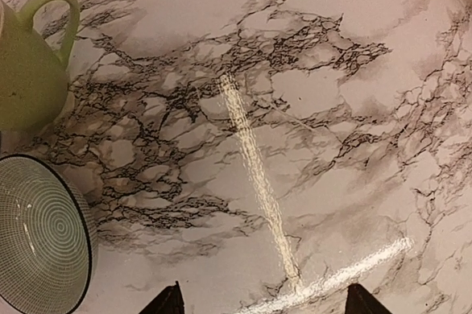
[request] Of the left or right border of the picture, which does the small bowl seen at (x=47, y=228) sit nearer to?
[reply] Left.
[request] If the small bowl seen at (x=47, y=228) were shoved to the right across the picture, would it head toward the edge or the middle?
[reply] The middle.
